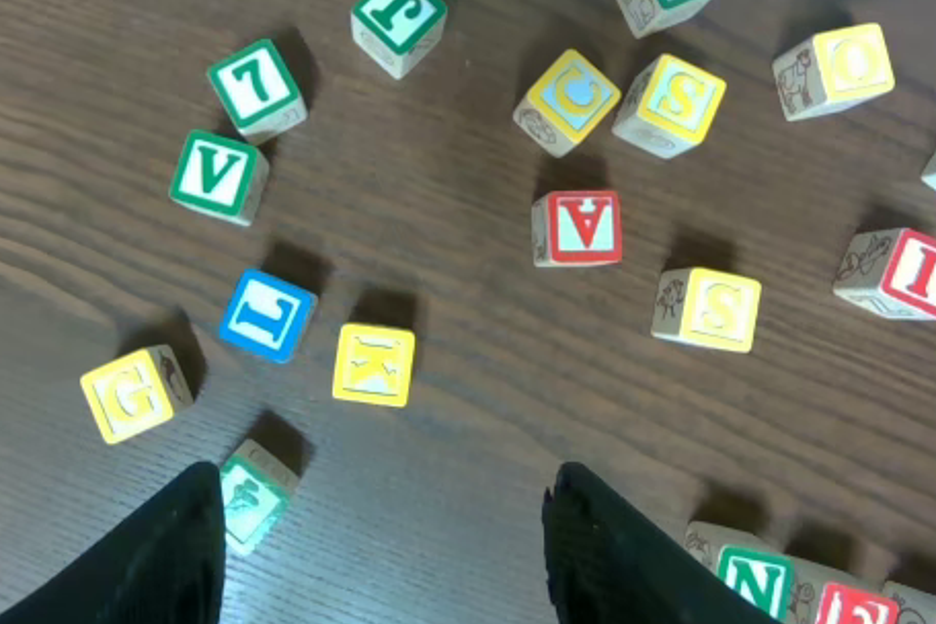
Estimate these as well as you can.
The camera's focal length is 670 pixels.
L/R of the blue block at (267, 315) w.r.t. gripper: Left.
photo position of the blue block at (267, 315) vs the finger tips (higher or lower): Higher.
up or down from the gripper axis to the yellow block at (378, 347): Down.
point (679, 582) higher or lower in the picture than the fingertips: Lower.
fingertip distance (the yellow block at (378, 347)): 17.1 cm.
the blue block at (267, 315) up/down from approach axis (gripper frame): Down by 6.3 cm.
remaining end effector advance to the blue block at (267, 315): 16.0 cm.
